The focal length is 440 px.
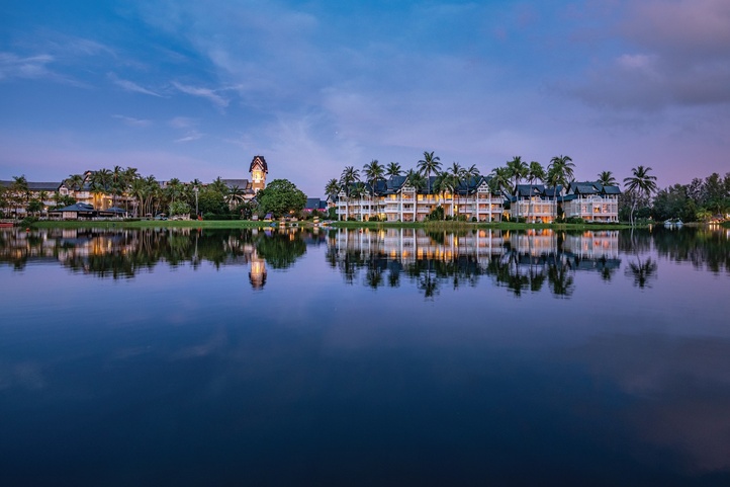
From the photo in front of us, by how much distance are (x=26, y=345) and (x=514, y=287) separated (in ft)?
58.8

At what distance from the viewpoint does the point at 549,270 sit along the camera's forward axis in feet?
86.3

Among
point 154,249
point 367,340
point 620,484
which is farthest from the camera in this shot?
point 154,249

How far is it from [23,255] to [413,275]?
3027 centimetres

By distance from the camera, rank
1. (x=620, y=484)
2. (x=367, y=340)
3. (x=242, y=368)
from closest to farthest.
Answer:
(x=620, y=484)
(x=242, y=368)
(x=367, y=340)

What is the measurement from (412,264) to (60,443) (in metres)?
23.4

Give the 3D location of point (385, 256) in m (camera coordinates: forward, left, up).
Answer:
(33.81, -1.59, -1.01)

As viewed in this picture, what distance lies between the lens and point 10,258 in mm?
31469

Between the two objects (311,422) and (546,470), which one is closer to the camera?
(546,470)

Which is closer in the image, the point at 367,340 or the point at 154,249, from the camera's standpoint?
the point at 367,340

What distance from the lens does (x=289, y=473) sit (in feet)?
19.6

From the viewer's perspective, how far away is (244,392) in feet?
27.6

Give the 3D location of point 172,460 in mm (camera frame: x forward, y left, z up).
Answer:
(6242, 2722, -3058)

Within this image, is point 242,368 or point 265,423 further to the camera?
point 242,368

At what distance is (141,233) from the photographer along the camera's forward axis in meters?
67.7

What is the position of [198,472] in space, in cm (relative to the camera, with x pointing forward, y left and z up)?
(599, 226, -310)

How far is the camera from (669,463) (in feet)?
20.3

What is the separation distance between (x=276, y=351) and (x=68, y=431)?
4574 millimetres

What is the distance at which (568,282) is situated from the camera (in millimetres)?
21797

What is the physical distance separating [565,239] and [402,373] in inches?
2232

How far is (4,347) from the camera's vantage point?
435 inches

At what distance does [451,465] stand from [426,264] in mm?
22710

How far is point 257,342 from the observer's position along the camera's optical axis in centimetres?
1153
